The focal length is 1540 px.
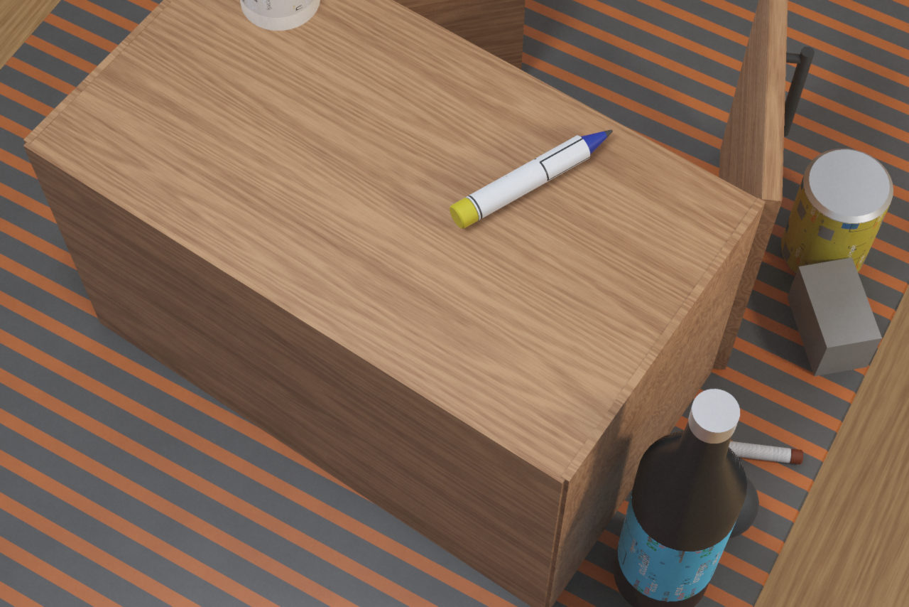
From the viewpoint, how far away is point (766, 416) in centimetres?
129.0

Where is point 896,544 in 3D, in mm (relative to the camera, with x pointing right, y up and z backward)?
(574, -313, -1999)

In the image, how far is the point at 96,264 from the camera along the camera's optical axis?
1.21 metres

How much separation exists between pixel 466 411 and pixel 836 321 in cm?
41.7

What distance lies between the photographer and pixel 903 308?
2.17 metres

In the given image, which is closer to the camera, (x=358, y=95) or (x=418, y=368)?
(x=418, y=368)

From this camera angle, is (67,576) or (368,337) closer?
(368,337)

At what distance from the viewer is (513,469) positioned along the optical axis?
1007 mm

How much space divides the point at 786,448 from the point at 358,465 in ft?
1.16

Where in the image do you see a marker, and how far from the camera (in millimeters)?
[525,178], 1065 millimeters

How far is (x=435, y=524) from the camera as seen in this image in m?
1.20

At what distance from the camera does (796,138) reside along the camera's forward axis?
56.16 inches

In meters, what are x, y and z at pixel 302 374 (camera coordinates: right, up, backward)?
(-0.110, -0.052, -1.116)

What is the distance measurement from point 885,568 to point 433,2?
105.5cm

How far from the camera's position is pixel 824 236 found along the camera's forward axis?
50.53 inches

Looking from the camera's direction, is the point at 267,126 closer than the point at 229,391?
Yes

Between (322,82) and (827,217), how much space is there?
1.424 ft

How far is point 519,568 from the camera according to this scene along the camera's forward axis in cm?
115.7
